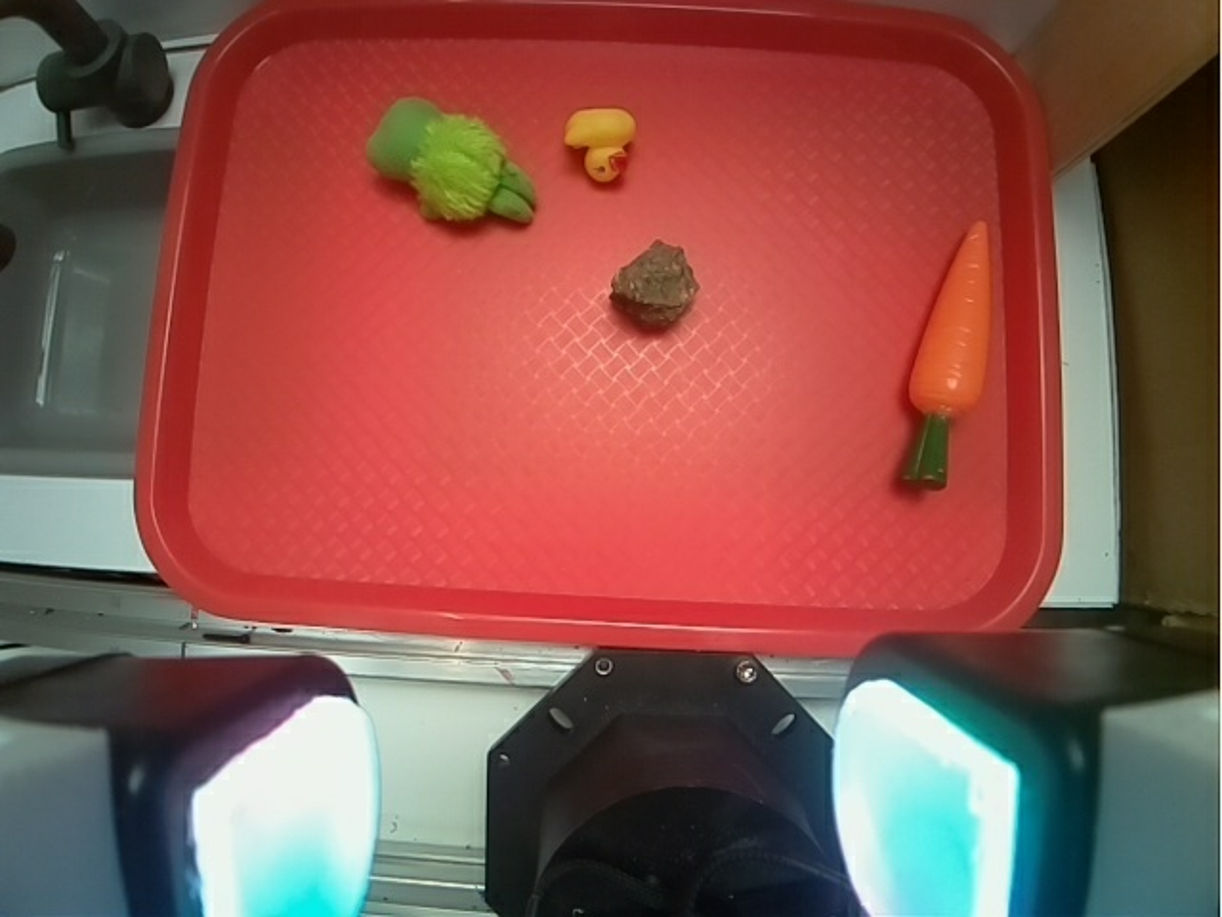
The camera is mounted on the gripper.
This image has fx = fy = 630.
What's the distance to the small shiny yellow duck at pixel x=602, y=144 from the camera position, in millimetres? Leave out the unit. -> 279
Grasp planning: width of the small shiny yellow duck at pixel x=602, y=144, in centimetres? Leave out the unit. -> 2.8
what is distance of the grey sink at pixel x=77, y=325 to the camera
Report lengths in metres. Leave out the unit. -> 0.331
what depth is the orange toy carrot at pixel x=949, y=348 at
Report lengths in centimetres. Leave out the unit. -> 26.1
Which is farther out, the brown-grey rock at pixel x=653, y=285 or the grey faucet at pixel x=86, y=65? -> grey faucet
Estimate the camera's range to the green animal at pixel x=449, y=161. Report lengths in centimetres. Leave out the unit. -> 27.2
